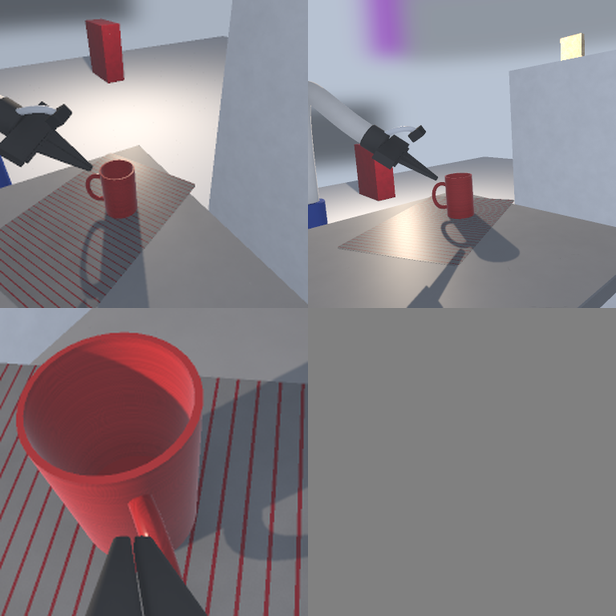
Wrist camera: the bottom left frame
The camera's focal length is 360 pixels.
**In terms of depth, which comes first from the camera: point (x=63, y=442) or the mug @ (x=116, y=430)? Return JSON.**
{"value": "point (x=63, y=442)"}

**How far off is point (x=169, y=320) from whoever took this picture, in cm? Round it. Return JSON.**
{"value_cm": 31}

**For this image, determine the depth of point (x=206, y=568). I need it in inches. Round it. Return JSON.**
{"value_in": 8}

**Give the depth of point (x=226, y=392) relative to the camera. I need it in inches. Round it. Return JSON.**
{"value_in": 10}

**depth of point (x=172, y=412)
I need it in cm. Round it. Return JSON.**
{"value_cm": 18}

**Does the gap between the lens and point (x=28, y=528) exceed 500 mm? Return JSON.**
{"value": false}

